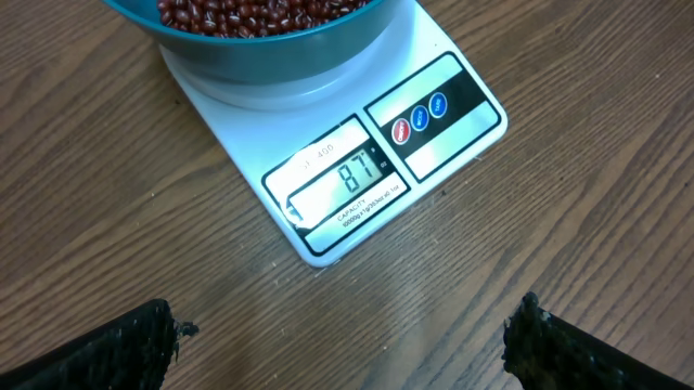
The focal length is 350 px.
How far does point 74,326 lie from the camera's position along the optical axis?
199mm

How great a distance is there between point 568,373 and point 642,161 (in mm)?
220

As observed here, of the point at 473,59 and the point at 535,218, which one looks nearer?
the point at 535,218

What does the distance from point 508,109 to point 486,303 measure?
0.414 ft

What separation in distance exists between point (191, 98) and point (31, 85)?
11.9cm

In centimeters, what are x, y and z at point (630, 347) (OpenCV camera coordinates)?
(16.4, 8.8, 20.3)

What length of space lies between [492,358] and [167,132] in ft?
0.79

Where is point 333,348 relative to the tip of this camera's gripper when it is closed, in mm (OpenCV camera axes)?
(-8, 53, 104)

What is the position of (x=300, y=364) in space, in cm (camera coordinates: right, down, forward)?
(-2.7, 9.5, 19.8)

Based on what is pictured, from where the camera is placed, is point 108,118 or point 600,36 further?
point 600,36

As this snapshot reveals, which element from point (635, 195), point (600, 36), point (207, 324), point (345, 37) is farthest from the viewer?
point (600, 36)

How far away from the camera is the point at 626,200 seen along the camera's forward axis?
22.2 cm

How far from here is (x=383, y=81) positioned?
8.30 inches

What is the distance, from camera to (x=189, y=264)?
208mm

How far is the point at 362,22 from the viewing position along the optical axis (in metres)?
0.14

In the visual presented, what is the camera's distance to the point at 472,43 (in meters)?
0.24

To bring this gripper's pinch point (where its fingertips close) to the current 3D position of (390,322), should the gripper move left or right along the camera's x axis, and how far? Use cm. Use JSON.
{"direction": "right", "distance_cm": 2.5}

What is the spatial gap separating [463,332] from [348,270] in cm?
7.5

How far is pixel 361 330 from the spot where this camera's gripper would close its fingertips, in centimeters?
11.6

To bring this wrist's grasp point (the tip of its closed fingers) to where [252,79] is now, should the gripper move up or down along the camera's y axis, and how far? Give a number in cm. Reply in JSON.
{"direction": "up", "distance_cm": 9.1}

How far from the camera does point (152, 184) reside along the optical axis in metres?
0.22

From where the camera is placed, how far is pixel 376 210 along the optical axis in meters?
0.20

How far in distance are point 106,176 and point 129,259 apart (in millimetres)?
55

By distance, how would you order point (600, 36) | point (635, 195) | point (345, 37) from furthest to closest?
point (600, 36)
point (635, 195)
point (345, 37)

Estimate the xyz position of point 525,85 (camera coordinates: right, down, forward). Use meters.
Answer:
(0.120, -0.075, 0.237)

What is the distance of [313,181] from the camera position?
20.0cm

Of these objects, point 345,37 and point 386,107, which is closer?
point 345,37
